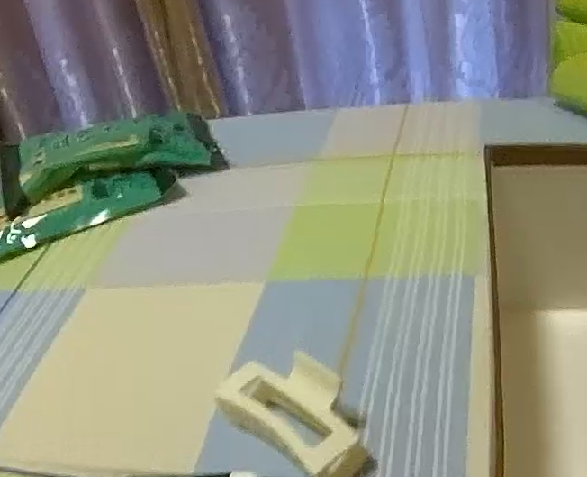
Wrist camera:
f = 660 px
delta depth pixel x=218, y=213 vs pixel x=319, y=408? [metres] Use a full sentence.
The extra depth of pixel x=218, y=213 over pixel x=319, y=408 is 0.23 m.

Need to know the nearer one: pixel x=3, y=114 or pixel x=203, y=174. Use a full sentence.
In this photo, of pixel x=3, y=114 and pixel x=203, y=174, the one closer to the camera is pixel x=203, y=174.

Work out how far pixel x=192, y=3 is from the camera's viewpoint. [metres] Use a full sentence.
Pixel x=192, y=3 sits 1.40 m from the camera.

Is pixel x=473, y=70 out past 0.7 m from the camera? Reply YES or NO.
YES.

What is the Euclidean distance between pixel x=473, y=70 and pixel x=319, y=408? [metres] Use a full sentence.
Measured in 3D, the distance from pixel x=473, y=70 to pixel x=319, y=408 is 1.28 m.

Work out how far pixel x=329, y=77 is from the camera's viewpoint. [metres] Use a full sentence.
Pixel x=329, y=77 sits 1.57 m from the camera.

